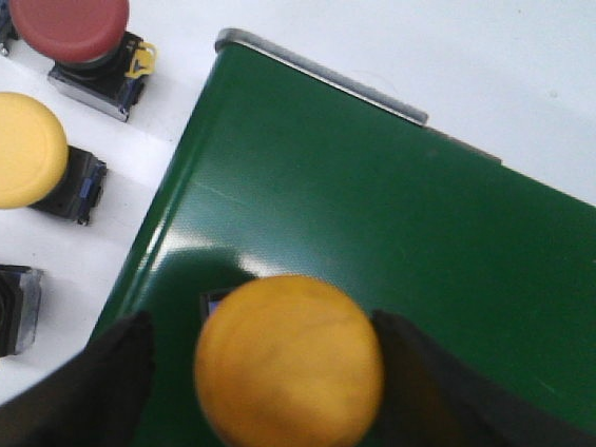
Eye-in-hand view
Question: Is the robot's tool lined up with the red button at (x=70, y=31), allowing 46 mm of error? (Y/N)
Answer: N

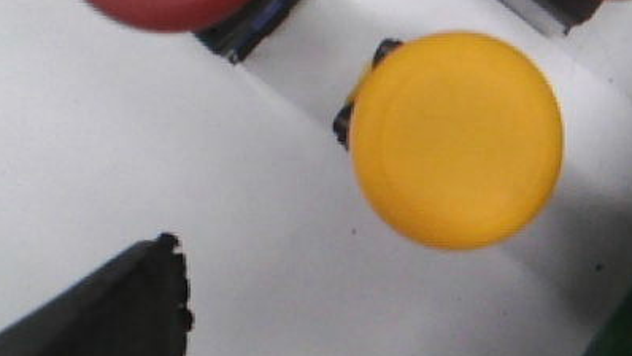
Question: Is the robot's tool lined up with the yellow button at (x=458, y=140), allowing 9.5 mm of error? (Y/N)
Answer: N

